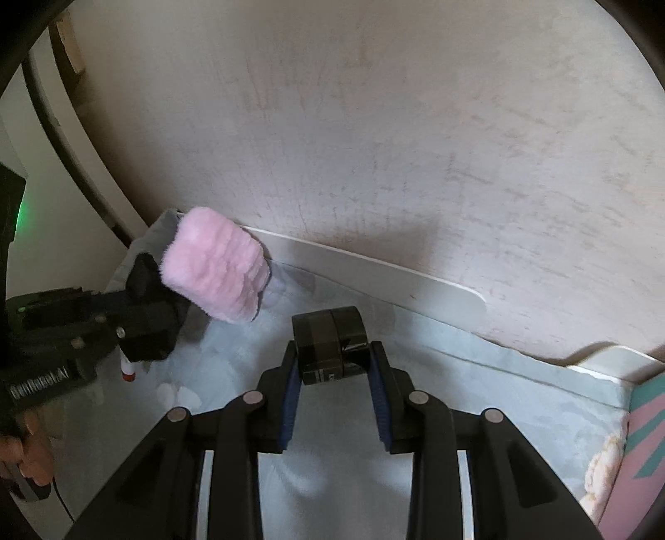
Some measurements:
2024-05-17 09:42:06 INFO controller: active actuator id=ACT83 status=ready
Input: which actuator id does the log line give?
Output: the actuator id is ACT83.
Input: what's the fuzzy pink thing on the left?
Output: a fluffy pink plush-looking object
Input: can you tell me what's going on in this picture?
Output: two black robot grippers are over a light blue sheet next to a scuffed pale wall, one with a small dark container between its fingers and the other by a fuzzy pink object.
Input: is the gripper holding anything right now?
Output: yes, it's got a small dark cylindrical jar between its fingers.
Input: Compute the depth of the dark jar at [331, 345] in camera coordinates. Round it.
Output: 11 centimetres or so.
Input: From where this photo was taken, how far away is the textured wall at [374, 146]? Round it.
Output: Estimated at 11 centimetres.
Input: Is the spot at pixel [491, 162] farther from the camera than the light blue sheet at [499, 395], or is it the other way around?
Output: The more distant is the light blue sheet at [499, 395].
